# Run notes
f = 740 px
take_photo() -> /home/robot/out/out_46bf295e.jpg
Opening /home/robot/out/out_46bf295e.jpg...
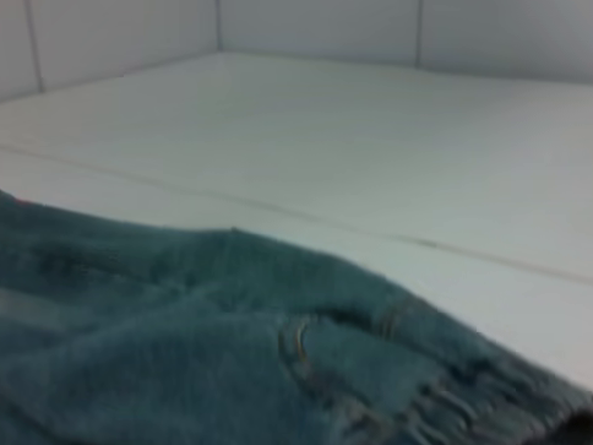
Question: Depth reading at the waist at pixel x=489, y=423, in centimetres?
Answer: 29.1 cm

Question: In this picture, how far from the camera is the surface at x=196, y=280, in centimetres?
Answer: 45.5 cm

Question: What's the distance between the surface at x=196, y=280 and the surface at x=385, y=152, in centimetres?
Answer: 35.6 cm

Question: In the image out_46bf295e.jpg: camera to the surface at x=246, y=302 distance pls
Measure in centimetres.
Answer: 42.9 cm

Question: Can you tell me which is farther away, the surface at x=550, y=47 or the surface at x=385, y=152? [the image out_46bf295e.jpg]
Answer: the surface at x=550, y=47

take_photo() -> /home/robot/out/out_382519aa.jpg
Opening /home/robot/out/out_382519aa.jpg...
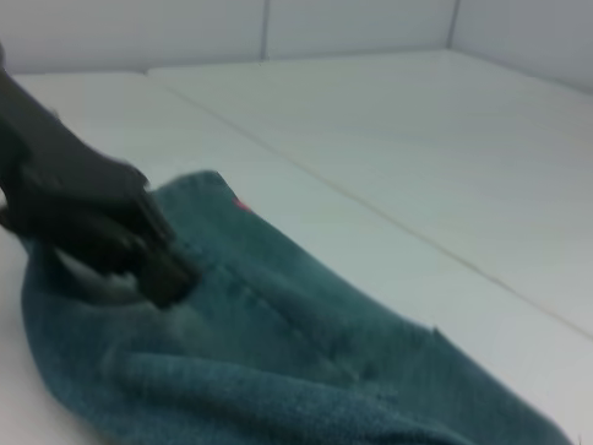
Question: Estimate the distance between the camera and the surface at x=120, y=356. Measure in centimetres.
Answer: 38.3 cm

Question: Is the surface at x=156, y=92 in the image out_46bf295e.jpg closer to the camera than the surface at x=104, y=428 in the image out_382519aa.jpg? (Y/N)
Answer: N

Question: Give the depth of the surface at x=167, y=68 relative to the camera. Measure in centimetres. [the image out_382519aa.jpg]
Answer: 97.4 cm

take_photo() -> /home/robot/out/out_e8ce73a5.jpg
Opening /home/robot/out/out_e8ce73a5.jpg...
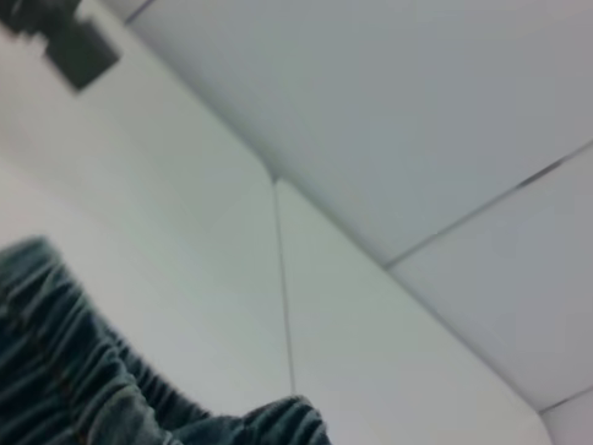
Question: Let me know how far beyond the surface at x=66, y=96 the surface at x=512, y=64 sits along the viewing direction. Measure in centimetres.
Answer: 18.8 cm

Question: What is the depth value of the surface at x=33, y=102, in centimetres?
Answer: 45.5 cm

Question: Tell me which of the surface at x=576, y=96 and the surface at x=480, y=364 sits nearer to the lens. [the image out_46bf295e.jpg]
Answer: the surface at x=480, y=364

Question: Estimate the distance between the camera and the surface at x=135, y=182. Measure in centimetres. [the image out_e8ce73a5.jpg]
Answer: 50.2 cm

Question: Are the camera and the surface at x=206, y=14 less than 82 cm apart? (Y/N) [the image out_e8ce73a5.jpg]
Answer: Y

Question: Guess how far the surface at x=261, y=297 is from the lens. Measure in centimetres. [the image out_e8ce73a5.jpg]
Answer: 56.1 cm

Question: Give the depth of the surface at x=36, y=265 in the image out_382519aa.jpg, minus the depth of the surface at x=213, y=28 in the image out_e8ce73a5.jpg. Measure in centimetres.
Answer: -20.0 cm

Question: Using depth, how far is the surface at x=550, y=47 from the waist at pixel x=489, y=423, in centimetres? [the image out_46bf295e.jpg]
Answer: 85.6 cm

